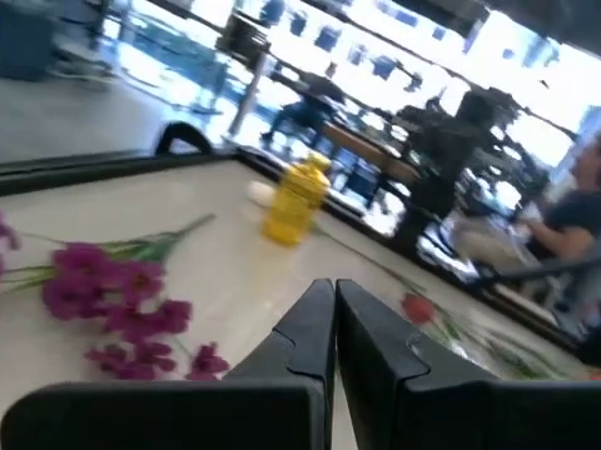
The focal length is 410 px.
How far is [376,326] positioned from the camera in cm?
7.6

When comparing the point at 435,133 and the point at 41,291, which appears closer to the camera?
the point at 41,291

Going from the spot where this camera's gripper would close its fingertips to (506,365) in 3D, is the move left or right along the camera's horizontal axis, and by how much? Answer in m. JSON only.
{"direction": "right", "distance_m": 0.273}

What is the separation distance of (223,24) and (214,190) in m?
4.011

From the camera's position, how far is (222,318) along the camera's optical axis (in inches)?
14.51

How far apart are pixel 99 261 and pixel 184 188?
30.4 cm

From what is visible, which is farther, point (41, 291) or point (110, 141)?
point (110, 141)

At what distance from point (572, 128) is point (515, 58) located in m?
0.738

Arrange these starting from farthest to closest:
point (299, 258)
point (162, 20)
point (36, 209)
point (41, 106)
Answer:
1. point (162, 20)
2. point (41, 106)
3. point (299, 258)
4. point (36, 209)

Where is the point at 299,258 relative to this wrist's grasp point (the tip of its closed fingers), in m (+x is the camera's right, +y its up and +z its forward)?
(-0.010, -0.025, 0.447)

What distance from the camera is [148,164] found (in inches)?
22.38

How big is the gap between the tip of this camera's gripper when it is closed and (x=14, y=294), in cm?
27.7

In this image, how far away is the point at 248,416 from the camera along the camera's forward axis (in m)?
0.036

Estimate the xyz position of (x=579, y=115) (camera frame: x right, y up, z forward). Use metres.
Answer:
(2.231, 0.879, 3.256)

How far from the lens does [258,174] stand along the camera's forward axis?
31.53 inches

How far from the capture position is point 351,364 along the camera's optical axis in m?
0.084

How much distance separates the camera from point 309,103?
3.583 m

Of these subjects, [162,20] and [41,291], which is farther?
[162,20]

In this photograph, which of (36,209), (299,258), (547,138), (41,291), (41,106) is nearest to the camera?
(41,291)

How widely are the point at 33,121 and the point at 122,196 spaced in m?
2.807

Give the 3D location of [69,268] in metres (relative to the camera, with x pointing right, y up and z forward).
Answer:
(-0.164, -0.031, 0.284)

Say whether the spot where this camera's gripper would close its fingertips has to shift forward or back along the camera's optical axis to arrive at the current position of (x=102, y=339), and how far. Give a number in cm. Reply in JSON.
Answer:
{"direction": "forward", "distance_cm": 17.4}

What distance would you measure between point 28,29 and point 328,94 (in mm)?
2471

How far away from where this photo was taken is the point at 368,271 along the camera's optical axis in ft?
2.052

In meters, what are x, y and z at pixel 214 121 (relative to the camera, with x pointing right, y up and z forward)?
(-0.940, 1.127, 4.420)

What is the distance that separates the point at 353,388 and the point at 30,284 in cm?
30.0

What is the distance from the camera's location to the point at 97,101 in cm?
365.4
